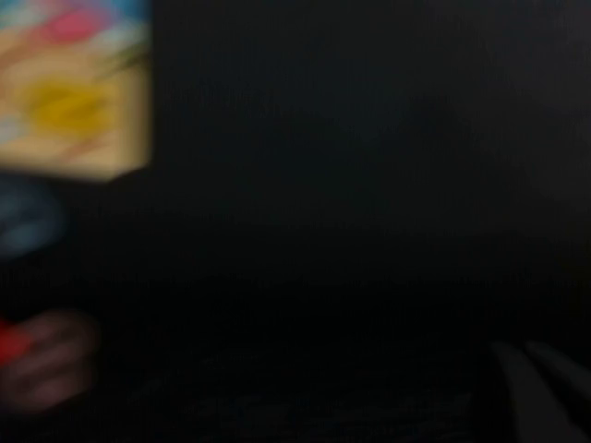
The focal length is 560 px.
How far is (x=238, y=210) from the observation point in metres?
0.28

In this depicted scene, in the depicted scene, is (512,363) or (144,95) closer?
(512,363)

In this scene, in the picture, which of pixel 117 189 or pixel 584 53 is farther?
pixel 584 53

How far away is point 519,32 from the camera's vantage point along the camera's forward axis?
1.180 ft

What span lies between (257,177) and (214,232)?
0.04 metres

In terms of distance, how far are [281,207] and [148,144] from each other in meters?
0.07

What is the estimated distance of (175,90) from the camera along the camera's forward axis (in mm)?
279

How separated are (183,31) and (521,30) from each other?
0.22m

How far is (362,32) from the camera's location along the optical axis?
0.32 metres

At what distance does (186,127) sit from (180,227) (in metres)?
0.05

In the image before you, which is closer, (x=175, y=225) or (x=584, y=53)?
(x=175, y=225)

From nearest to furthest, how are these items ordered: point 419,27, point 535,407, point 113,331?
point 535,407 < point 113,331 < point 419,27

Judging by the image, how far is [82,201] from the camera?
254 mm

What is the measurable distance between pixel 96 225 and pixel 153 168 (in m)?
0.04

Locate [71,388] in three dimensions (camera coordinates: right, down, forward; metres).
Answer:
(-0.090, 0.066, 0.232)

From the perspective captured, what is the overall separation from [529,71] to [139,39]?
0.781ft

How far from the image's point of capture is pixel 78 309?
9.53 inches

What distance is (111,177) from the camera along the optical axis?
260mm

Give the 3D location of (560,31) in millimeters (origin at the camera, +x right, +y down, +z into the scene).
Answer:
(179, -130, 372)

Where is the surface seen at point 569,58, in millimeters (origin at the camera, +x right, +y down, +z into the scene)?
(184, -112, 369)

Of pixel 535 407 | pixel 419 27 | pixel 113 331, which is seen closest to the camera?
pixel 535 407

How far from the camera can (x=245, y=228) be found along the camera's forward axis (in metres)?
0.27

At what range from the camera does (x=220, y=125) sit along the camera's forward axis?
11.10 inches
